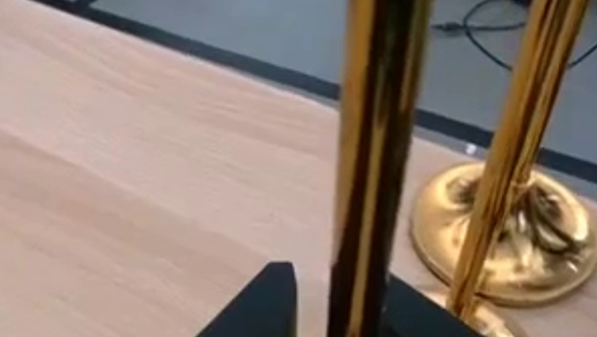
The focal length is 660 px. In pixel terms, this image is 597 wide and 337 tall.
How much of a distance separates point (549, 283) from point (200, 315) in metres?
0.120

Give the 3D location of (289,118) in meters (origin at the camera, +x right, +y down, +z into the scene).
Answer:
(-0.005, -0.023, 0.297)

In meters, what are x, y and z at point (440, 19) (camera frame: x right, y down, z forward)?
(0.460, -0.487, 2.173)

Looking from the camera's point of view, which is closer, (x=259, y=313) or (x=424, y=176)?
(x=259, y=313)

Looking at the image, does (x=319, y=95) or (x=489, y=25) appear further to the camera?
(x=489, y=25)

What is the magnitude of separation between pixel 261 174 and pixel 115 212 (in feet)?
0.201

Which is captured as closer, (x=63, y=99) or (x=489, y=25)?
(x=63, y=99)

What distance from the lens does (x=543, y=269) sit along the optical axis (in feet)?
0.754

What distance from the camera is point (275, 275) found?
0.097 metres

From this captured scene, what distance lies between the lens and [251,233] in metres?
0.250

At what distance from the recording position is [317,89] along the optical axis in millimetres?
1905

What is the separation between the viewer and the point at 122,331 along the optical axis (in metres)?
0.218

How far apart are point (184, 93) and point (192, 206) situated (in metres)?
0.074

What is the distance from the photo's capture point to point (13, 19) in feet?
1.187

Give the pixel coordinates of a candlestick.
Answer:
[384,71]

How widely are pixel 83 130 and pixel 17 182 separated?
0.039m

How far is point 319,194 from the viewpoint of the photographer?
264mm

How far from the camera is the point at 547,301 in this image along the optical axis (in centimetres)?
22.6
